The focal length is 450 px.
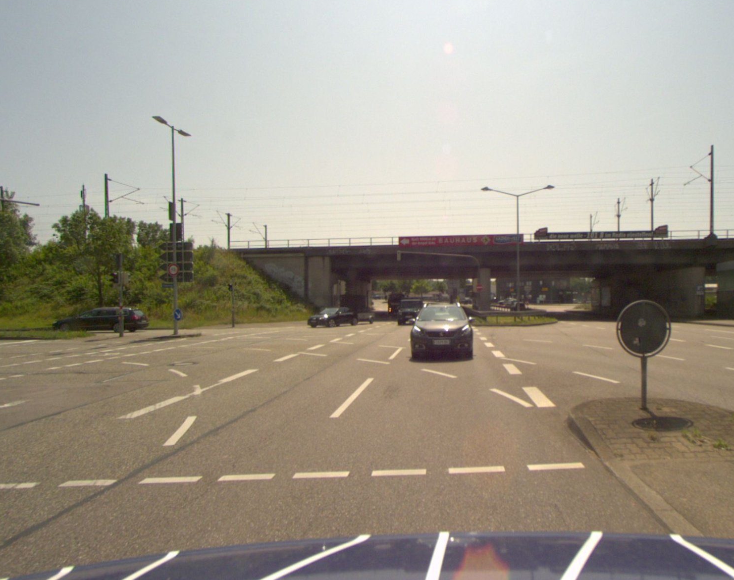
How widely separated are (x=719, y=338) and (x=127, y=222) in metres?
38.4

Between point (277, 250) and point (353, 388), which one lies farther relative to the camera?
point (277, 250)

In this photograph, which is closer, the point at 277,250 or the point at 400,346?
the point at 400,346

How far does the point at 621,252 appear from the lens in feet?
131

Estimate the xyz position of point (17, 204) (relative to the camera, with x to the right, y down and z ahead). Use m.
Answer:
(-12.66, -3.13, 19.49)

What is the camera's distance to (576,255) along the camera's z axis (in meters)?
41.3

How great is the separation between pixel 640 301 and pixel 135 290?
51869 mm

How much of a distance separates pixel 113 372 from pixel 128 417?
20.2ft

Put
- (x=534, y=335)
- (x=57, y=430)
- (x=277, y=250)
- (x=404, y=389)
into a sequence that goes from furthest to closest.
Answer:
(x=277, y=250)
(x=534, y=335)
(x=404, y=389)
(x=57, y=430)

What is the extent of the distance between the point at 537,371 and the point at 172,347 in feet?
50.2

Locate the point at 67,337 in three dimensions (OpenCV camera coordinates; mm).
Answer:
(-13933, 2316, 24349)

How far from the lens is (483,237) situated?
4195 cm

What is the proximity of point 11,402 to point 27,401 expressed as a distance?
23cm

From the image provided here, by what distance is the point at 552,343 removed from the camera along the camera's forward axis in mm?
16078

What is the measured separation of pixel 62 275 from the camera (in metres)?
48.5

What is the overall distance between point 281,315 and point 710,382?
34878mm

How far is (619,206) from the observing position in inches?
2195

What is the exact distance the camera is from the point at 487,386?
8461 mm

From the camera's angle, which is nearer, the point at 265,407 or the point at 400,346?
the point at 265,407

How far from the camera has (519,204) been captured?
32756mm

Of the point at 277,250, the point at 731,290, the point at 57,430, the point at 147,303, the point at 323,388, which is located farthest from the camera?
the point at 277,250

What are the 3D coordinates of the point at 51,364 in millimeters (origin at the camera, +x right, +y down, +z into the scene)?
(-9468, 2336, 15775)

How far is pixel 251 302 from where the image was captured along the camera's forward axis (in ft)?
135
